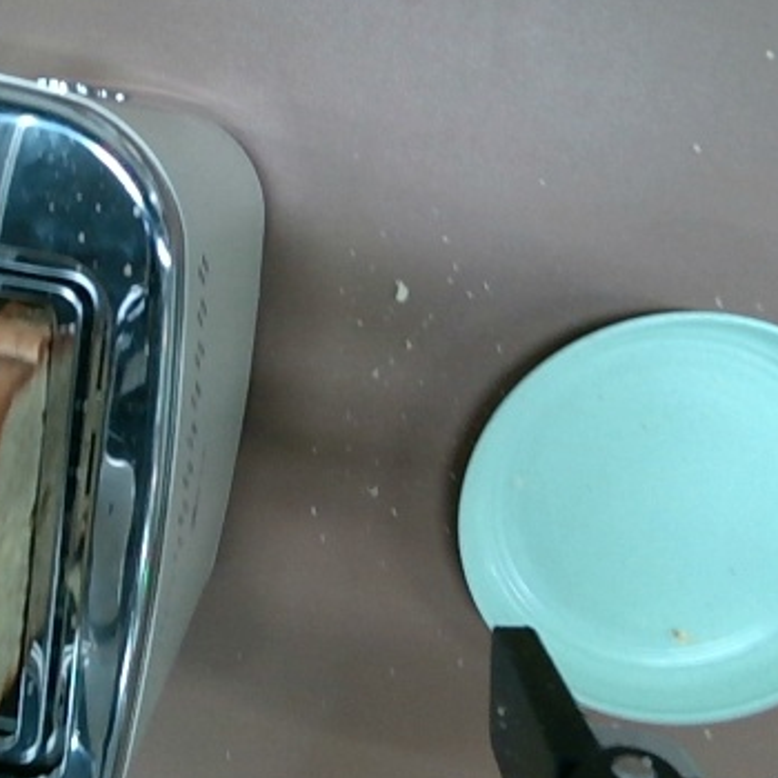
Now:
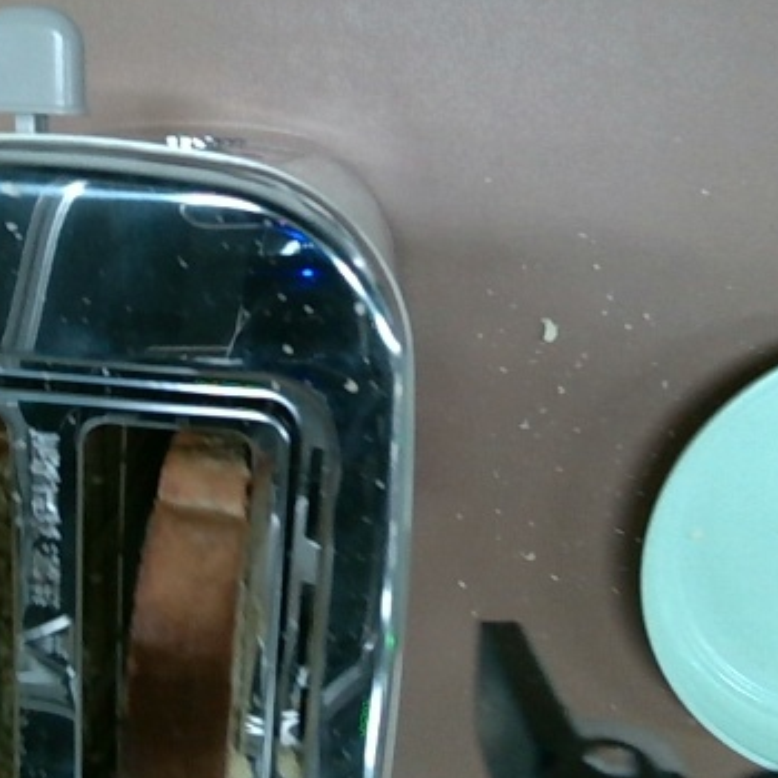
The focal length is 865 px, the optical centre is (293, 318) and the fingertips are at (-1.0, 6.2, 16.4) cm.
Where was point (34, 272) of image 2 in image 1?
out of view
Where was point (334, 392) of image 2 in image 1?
[115, 274]
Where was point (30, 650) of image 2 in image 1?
out of view
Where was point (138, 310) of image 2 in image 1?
out of view
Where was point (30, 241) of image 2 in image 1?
out of view
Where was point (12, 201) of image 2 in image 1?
out of view
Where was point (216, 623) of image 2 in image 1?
out of view
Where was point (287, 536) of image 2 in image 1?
[80, 389]
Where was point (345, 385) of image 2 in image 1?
[123, 270]
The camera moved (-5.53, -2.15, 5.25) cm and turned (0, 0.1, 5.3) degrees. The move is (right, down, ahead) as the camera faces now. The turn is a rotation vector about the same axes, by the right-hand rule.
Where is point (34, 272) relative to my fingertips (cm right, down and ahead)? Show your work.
Same point in image 1: out of view, so can't triangulate
Depth by eye: about 16.9 cm
Right of the camera = (x - centre x) * depth / focal length = (34 - 293) * 16.9 / 865 = -5.1 cm
Down from the camera = (y - centre y) * depth / focal length = (272 - 318) * 16.9 / 865 = -0.9 cm
Offset = (right, down, depth) - fingertips = (-5.1, -0.9, 16.9) - (-1.0, 6.2, 16.4) = (-4.1, -7.1, 0.5) cm
Is that point where the fingertips would close? no
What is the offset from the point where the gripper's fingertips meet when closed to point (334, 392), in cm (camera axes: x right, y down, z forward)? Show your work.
Same point in image 1: (115, 274)
Lens distortion: small
Corrected for the turn = (115, 274) rotated by (0, -0.1, -5.3) degrees = (110, 291)
Parallax in x = 110 - 334 = -224 px
Pixels from centre = 110 - 293 = -183 px
Depth = (focal length * move right - pixels from centre * move ahead) / parallax = (865 * (-5.53) - (-183) * 5.25) / (-224) = (-4783.45 - (-960.75)) / (-224) = -3822.7 / (-224) = 17.1 cm
Right of the camera = (x - centre x) * depth / focal length = (334 - 293) * 17.1 / 865 = 0.8 cm
Down from the camera = (y - centre y) * depth / focal length = (392 - 318) * 17.1 / 865 = 1.5 cm
Offset = (right, down, depth) - fingertips = (0.8, 1.5, 17.1) - (-1.0, 6.2, 16.4) = (1.8, -4.7, 0.7) cm
Is that point where the fingertips would close? no
